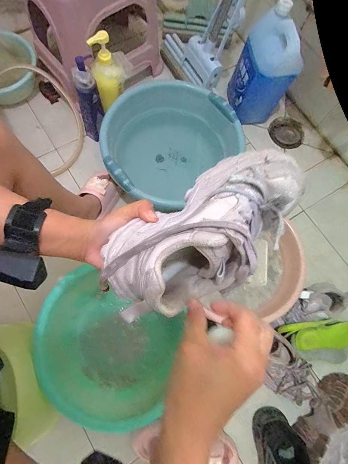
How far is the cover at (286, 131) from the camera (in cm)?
81.9
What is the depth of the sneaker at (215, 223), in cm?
24.9
